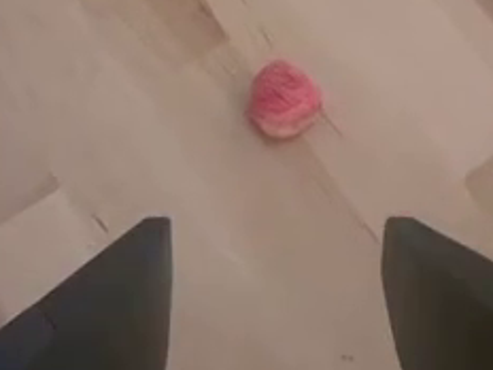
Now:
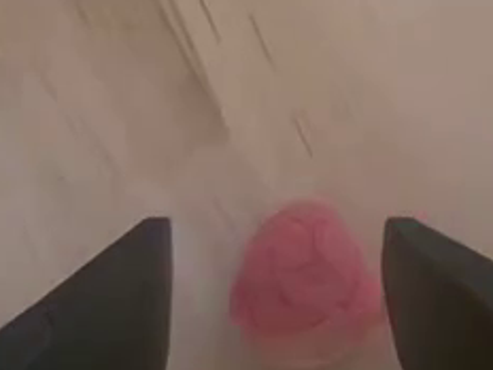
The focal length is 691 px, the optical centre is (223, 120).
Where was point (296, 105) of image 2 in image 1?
[260, 22]
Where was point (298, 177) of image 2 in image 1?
[267, 57]
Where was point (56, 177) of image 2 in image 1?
[139, 64]
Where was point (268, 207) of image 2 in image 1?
[254, 71]
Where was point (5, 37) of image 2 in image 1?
out of view
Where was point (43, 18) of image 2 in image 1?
out of view
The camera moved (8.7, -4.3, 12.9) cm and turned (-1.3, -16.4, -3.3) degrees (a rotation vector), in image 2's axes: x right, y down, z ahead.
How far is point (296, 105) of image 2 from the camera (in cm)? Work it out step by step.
Same point in image 1: (260, 22)
Lens distortion: small
Corrected for the turn = (260, 22) rotated by (1.3, 16.4, 3.3) degrees = (474, 8)
Disparity in x = 474 - 296 = 178 px
Pixels from centre = 474 - 223 = 251 px
Depth = (focal length * move right - pixels from centre * move ahead) / disparity = (691 * 8.7 - 251 * 12.9) / 178 = (6011.7 - 3237.9) / 178 = 2773.8 / 178 = 15.6 cm
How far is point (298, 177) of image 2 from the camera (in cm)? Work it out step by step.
Same point in image 1: (267, 57)
Lens distortion: small
Corrected for the turn = (267, 57) rotated by (1.3, 16.4, 3.3) degrees = (480, 45)
Disparity in x = 480 - 298 = 182 px
Pixels from centre = 480 - 223 = 257 px
Depth = (focal length * move right - pixels from centre * move ahead) / disparity = (691 * 8.7 - 257 * 12.9) / 182 = (6011.7 - 3315.3) / 182 = 2696.4 / 182 = 14.8 cm
